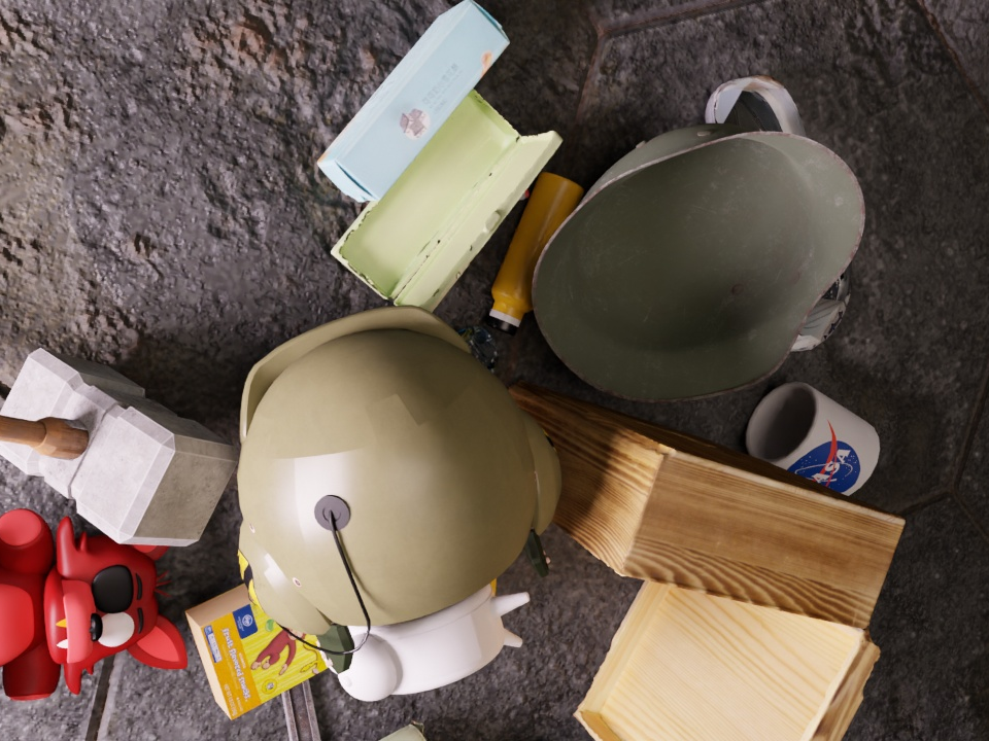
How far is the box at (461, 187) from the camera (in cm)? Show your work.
Opposite edges: (508, 122), (375, 292)
Actual size ≈ 17.8 cm
Size in the image = sqrt((508 - 375)^2 + (292 - 122)^2) = 216 px
Focal length ≈ 950 px
Depth = focal length * actual size / size in the image = 950 * 17.8 / 216 = 78.3 cm
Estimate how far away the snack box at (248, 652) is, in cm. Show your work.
Opposite edges: (222, 593), (278, 695)
Actual size ≈ 10.1 cm
Size in the image = sqrt((278 - 222)^2 + (695 - 593)^2) = 116 px
Depth = focal length * actual size / size in the image = 950 * 10.1 / 116 = 82.7 cm
